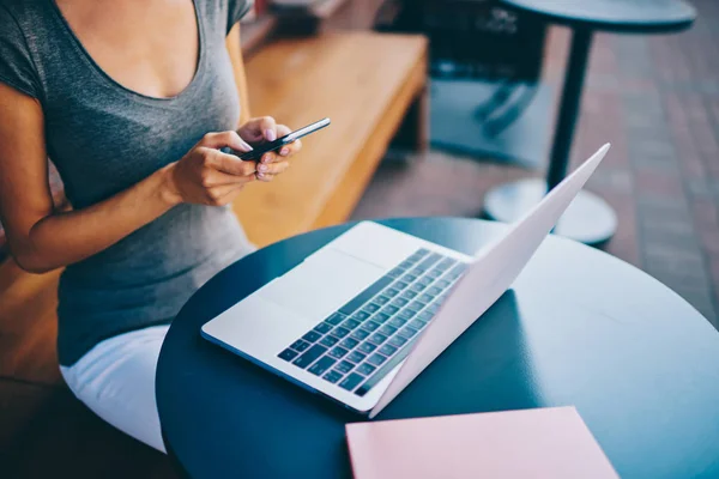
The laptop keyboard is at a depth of 43.0 inches.
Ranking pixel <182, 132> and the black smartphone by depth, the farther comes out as pixel <182, 132>.
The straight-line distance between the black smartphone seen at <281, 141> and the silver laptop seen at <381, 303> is 8.4 inches.
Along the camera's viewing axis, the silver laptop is 44.6 inches out.
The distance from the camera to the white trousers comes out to 47.7 inches.
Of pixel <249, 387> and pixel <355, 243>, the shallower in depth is pixel <249, 387>.
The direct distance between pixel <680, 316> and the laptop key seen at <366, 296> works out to 13.9 inches.
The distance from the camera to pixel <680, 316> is 44.4 inches.
